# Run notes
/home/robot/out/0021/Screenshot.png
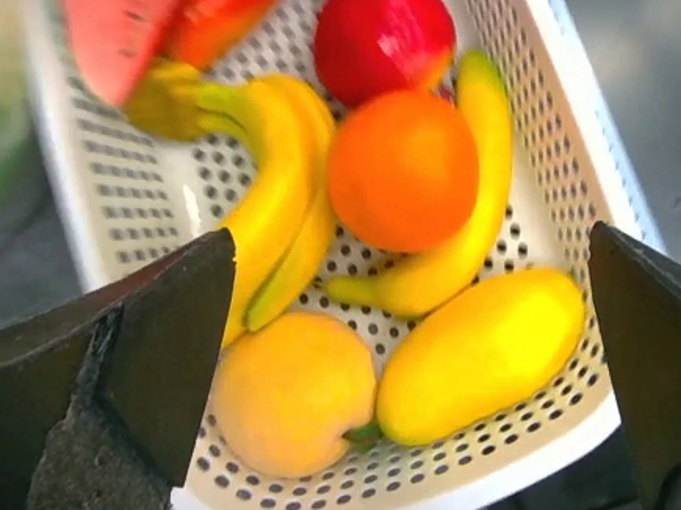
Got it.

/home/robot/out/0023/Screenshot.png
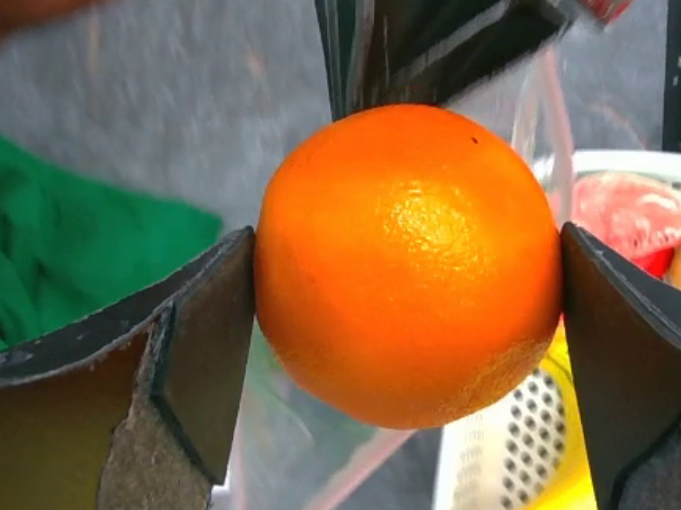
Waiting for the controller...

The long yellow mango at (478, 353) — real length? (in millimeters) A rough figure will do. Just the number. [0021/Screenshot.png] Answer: 115
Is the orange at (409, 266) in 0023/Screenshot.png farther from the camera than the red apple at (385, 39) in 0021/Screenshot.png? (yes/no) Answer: No
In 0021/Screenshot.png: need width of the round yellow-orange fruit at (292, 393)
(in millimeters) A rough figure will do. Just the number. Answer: 78
